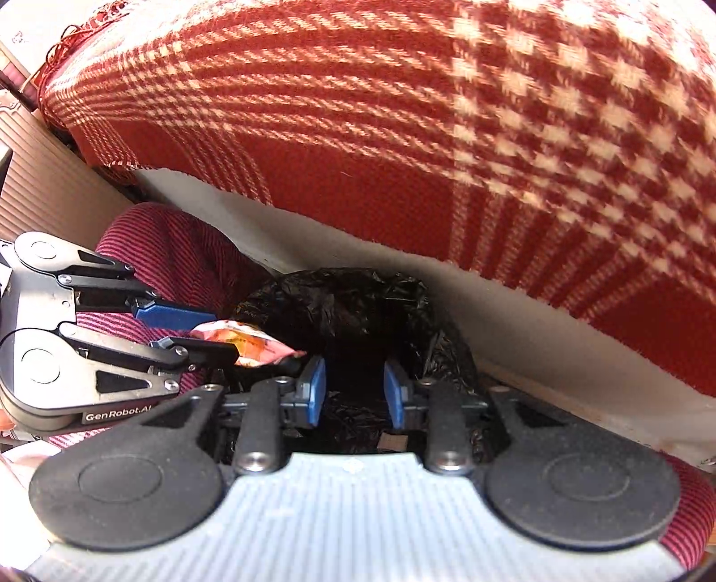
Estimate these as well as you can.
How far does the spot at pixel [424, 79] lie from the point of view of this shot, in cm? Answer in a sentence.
Relative to the camera, the spot at pixel [424, 79] sits at a depth of 7.8 centimetres.
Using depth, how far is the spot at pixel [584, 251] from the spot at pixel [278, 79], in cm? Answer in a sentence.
In the real scene, the spot at pixel [584, 251] and the spot at pixel [278, 79] are separated by 12.9 centimetres, point to point.
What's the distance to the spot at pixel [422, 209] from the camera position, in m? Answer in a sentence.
The spot at pixel [422, 209] is at a depth of 0.140 metres.
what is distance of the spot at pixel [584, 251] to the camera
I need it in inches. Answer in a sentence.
The distance between the lens and the spot at pixel [584, 251] is 3.9 inches.
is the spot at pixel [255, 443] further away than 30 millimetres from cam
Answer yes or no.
Yes.
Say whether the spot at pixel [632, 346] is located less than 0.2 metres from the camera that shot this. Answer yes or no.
Yes.
